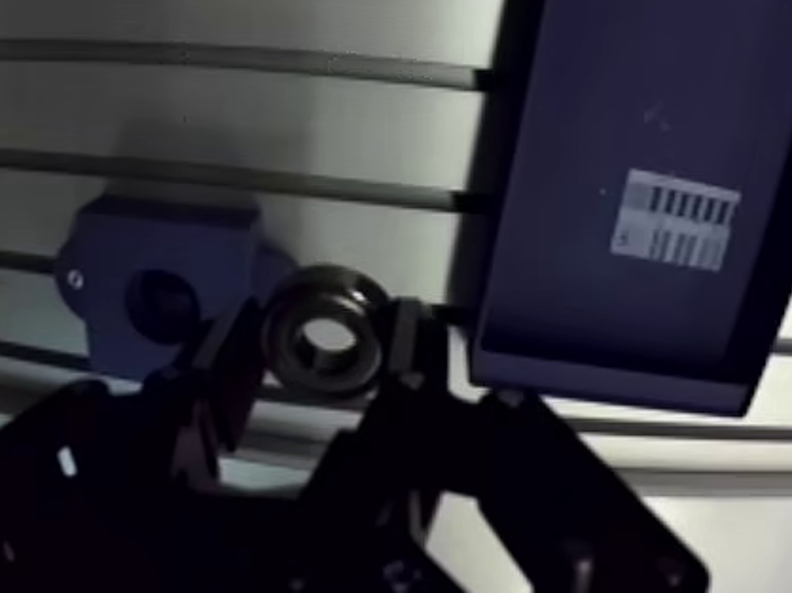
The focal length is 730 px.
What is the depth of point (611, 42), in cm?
26.4
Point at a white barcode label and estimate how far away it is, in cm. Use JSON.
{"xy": [671, 230], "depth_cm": 29.0}
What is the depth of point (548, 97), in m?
0.271
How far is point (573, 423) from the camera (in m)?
0.334
